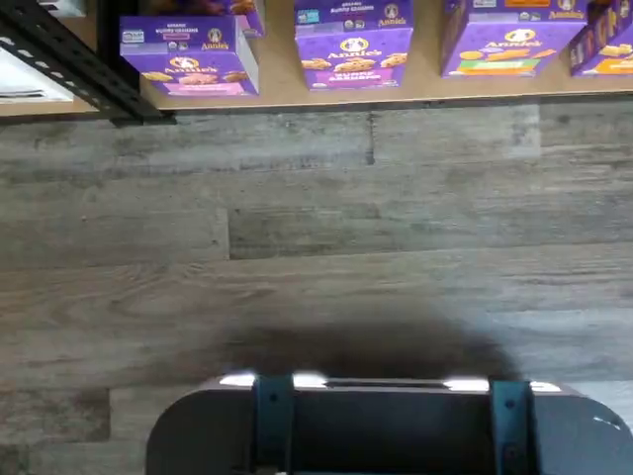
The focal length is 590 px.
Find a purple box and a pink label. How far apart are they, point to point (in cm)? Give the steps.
Purple box: pixel (352, 44), depth: about 72.5 cm
Pink label: pixel (229, 88), depth: about 85.2 cm
Gap across the image: about 17.0 cm
Depth gap = 85.2 - 72.5 = 12.7 cm
Straight-line distance = sqrt(gap across the image^2 + depth gap^2) = sqrt(17.0^2 + 12.7^2) = 21.2 cm
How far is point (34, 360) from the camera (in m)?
0.97
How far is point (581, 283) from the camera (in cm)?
93.0
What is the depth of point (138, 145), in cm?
98.4
